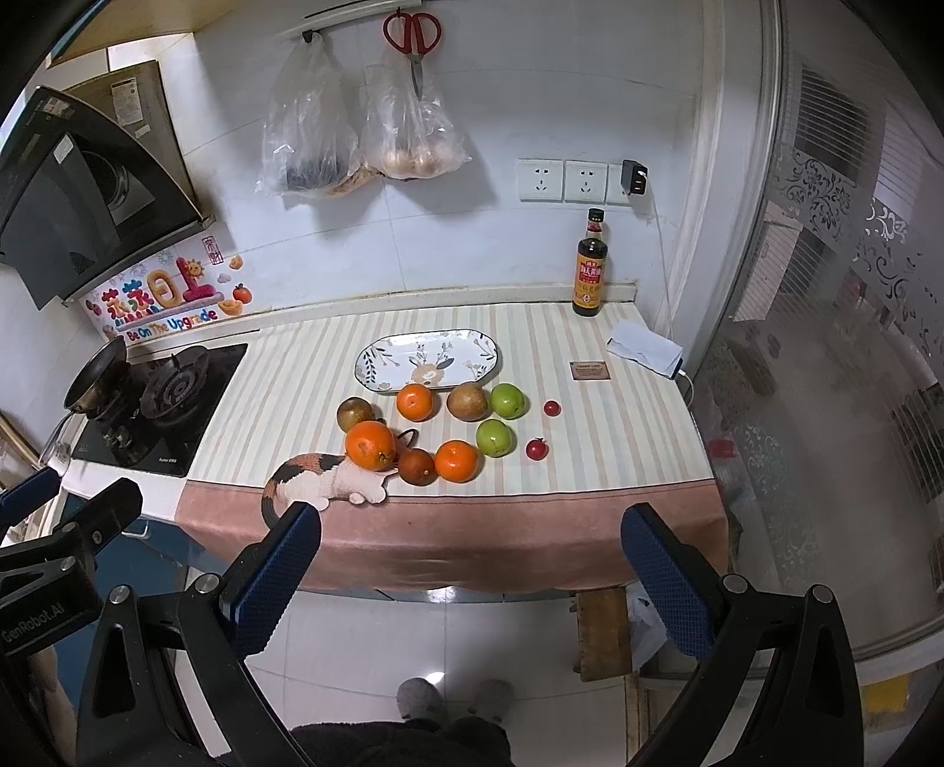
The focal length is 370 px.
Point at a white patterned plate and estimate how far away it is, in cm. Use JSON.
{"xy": [437, 358], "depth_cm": 71.5}
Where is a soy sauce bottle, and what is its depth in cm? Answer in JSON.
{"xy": [591, 249], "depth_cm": 65.8}
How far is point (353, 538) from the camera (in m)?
0.493
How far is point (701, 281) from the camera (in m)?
0.601
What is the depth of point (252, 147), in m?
0.502
